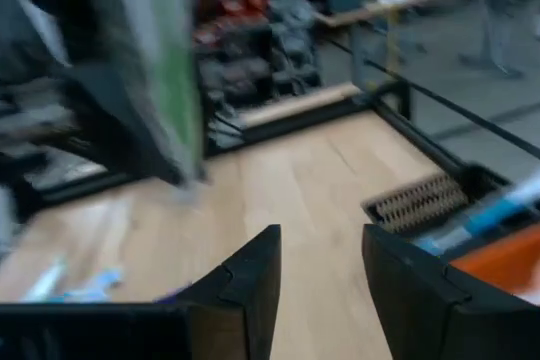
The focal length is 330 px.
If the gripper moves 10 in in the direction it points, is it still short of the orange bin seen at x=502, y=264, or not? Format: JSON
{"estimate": false}
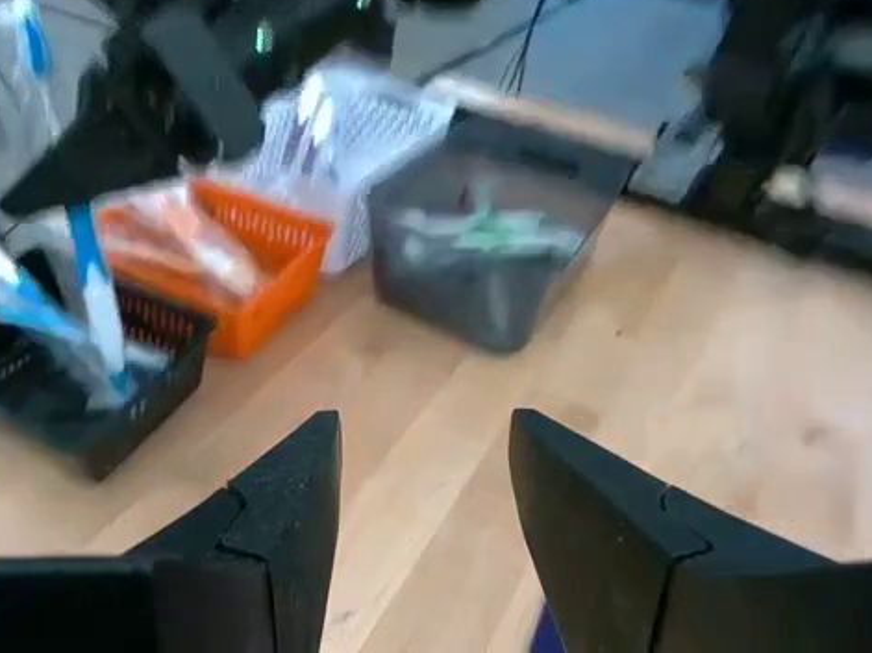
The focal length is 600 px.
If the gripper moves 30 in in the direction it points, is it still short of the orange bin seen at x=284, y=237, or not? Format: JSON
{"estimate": false}
